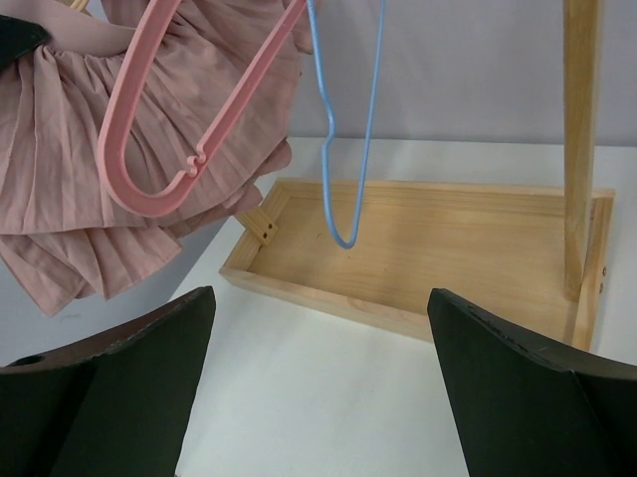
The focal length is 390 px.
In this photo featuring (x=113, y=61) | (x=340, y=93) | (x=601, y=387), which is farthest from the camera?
(x=340, y=93)

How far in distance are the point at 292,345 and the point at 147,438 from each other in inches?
21.18

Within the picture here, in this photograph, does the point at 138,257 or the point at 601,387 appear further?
the point at 138,257

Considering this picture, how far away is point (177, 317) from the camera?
114 millimetres

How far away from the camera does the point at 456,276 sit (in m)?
0.562

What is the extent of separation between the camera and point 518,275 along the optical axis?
1.721 ft

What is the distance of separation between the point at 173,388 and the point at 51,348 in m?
0.786

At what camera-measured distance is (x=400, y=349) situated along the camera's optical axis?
543mm

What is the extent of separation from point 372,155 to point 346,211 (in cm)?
15.0

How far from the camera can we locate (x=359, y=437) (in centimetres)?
49.9

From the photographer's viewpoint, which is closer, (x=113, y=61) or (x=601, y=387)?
(x=601, y=387)

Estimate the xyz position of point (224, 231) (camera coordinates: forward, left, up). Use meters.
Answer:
(0.886, 0.215, 0.016)

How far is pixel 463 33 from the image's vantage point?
1.849ft

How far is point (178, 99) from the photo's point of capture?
446 millimetres

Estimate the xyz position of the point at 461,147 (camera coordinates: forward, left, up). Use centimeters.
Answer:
(71.6, -24.5, 16.1)

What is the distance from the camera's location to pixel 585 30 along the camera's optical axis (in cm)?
23.3

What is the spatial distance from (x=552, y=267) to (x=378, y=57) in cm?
42.3

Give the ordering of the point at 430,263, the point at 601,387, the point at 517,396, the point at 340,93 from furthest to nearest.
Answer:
the point at 340,93
the point at 430,263
the point at 517,396
the point at 601,387

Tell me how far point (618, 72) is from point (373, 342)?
0.468 m

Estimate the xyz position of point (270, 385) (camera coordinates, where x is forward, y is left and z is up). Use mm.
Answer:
(601, 79, -219)

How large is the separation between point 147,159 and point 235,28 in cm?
19.1

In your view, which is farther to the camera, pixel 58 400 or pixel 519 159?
pixel 519 159

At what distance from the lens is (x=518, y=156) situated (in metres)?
0.649
